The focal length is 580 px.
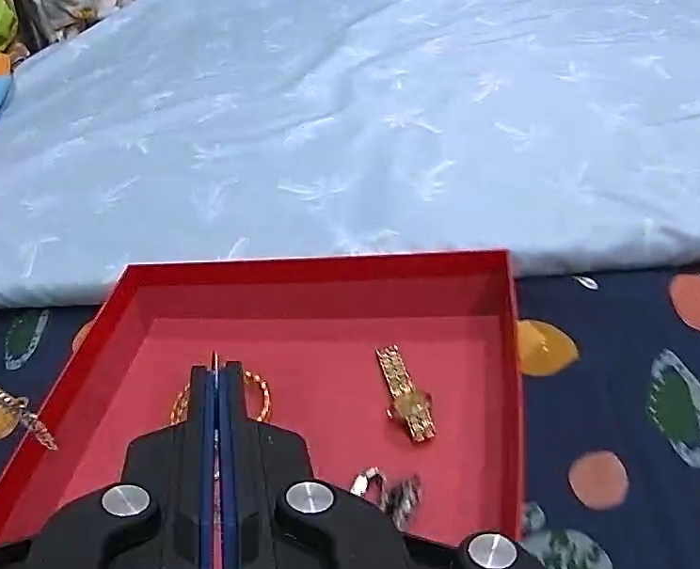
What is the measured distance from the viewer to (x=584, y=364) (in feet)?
1.003

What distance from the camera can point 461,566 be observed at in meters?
0.071

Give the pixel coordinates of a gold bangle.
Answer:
(259, 382)

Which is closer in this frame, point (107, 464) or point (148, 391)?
point (107, 464)

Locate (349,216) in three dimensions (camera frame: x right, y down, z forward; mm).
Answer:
(0, -45, 388)

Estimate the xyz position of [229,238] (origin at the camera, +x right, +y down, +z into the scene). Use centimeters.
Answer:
(-8.3, -3.2, 39.3)

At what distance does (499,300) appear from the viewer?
1.080 ft

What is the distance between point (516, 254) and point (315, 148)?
0.194 meters

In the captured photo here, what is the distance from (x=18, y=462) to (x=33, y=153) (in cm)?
42.7

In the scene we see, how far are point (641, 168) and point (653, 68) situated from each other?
0.190 metres

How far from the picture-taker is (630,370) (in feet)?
0.973

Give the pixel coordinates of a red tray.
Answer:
(506, 362)

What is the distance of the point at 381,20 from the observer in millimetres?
657

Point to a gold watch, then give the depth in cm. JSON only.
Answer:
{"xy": [407, 404], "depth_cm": 29.9}

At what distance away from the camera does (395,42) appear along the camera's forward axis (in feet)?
1.972

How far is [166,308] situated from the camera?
37.7 centimetres

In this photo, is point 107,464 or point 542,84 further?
point 542,84

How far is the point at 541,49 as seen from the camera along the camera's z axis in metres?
0.544

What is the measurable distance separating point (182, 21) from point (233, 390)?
87.0 cm

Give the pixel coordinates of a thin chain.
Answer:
(3,400)

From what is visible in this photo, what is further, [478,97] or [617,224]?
[478,97]
